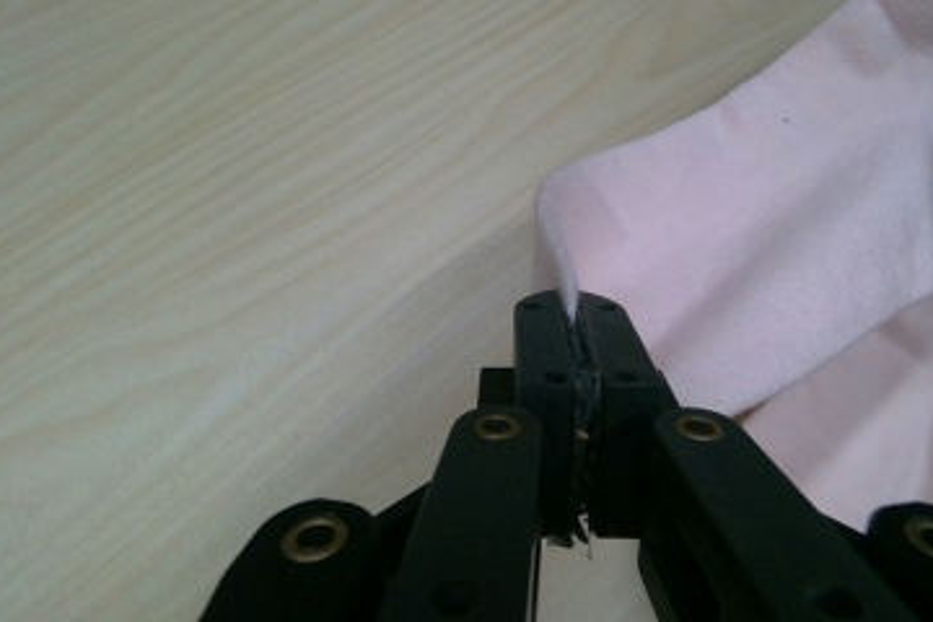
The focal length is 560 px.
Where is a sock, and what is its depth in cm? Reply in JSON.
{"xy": [861, 185], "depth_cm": 15.1}
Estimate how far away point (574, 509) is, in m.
0.084
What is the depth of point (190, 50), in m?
0.222
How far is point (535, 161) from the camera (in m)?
0.215
